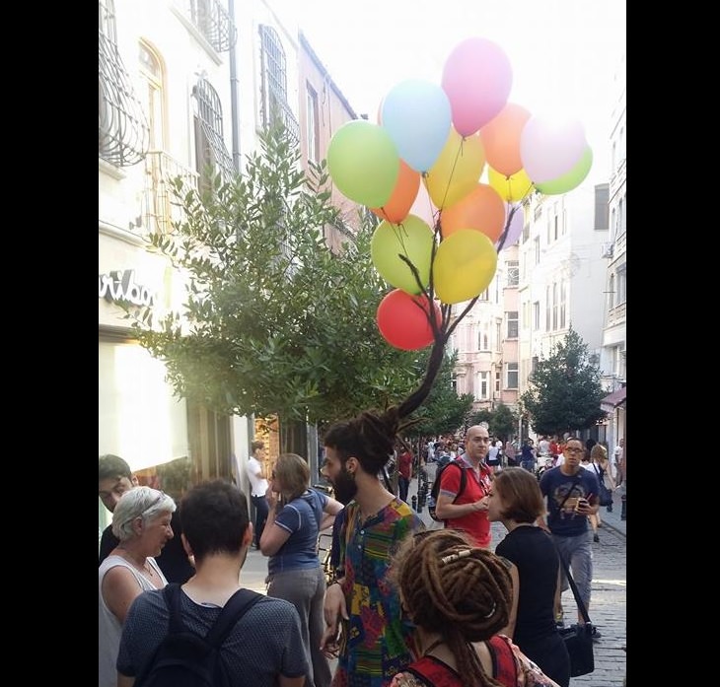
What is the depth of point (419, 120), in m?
2.449
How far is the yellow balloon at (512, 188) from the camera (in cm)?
273.8
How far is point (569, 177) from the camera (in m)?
2.613
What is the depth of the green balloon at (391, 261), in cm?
262.7
